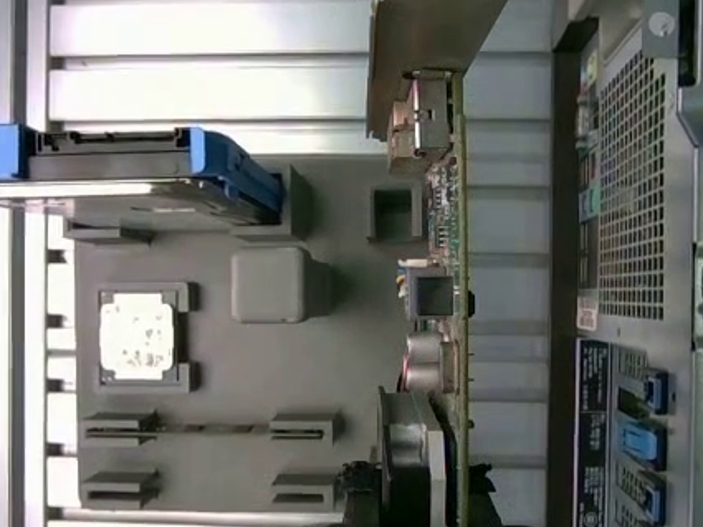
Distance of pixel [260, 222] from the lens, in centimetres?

Approximately 34.4 cm.

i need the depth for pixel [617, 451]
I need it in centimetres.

Around 33.9 cm.

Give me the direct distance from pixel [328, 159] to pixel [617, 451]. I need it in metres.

Straight line: 0.232 m.

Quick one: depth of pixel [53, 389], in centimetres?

Its depth is about 40.5 cm.

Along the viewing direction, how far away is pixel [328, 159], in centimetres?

Estimated at 38.9 cm.

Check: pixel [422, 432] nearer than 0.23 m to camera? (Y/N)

Y.

